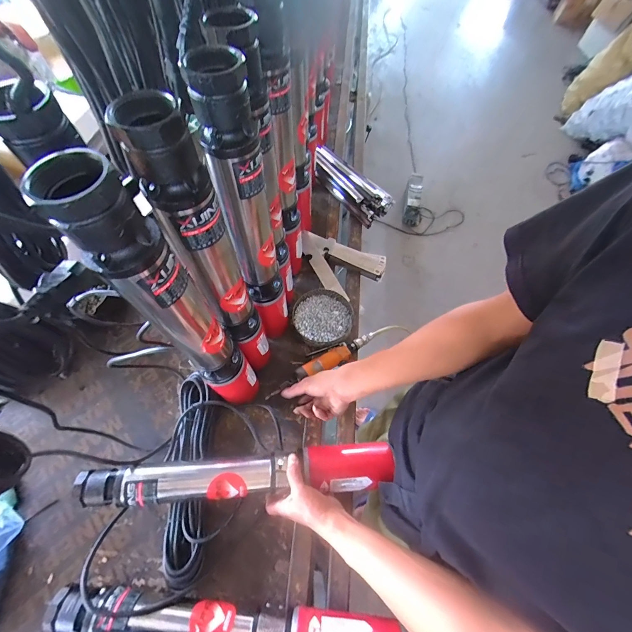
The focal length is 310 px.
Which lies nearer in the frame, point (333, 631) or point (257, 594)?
point (333, 631)

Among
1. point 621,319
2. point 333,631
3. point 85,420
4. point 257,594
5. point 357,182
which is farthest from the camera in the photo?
point 357,182

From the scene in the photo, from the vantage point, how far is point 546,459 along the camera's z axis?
261mm

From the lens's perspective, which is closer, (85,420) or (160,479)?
(160,479)

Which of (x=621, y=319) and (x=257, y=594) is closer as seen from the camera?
(x=621, y=319)

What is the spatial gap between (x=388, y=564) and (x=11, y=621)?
2.020 feet

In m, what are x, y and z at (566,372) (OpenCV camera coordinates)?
(0.202, 0.045, 0.251)

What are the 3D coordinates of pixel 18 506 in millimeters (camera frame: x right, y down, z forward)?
(-537, 342, 555)

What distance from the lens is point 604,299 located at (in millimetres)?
233

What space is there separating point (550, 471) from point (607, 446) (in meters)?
0.052

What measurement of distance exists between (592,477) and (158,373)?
27.63 inches

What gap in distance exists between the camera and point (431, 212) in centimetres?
209.9

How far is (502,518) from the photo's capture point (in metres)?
0.289

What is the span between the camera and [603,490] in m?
0.221

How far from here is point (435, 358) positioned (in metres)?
0.463

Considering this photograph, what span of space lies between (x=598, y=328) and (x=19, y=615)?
34.70 inches

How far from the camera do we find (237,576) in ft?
1.724

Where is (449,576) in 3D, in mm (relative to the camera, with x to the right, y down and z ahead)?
(154, 300, 358)

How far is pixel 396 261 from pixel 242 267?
161.6 cm

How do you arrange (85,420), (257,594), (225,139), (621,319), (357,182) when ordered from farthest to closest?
(357,182) → (85,420) → (257,594) → (225,139) → (621,319)

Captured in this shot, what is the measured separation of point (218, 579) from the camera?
1.708 feet

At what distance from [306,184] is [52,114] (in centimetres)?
53.0

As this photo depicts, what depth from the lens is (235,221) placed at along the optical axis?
412mm
